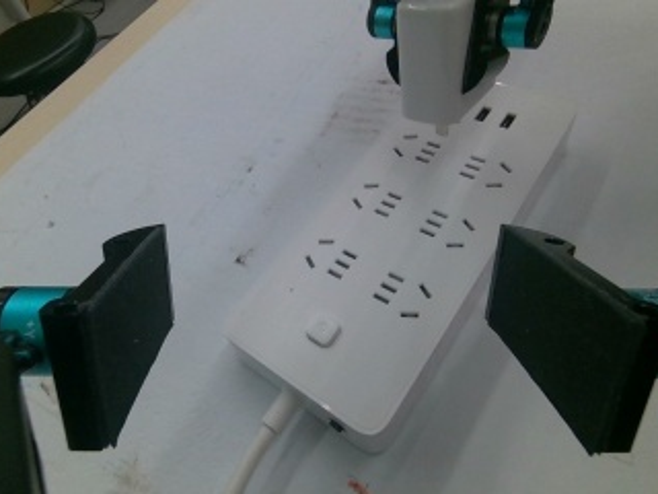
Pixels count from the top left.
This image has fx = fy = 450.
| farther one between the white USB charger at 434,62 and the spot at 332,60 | spot at 332,60 |
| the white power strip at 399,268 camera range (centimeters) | 21.1 |
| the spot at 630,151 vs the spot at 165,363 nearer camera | spot at 165,363 |
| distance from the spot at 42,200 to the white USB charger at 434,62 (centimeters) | 29.8 |
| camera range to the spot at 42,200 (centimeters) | 32.1 |
